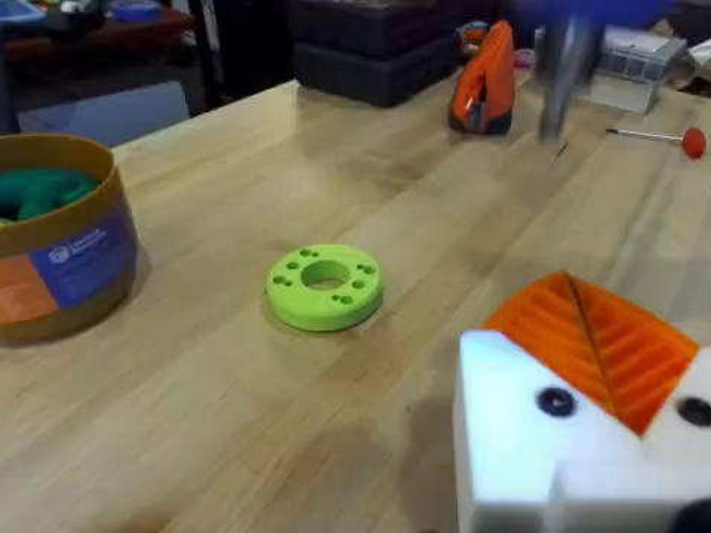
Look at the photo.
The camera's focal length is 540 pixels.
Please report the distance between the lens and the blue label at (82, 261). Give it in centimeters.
The estimated depth of the blue label at (82, 261) from the camera is 35.3 centimeters.

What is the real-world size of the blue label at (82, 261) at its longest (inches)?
The longest visible dimension of the blue label at (82, 261) is 2.7 inches.

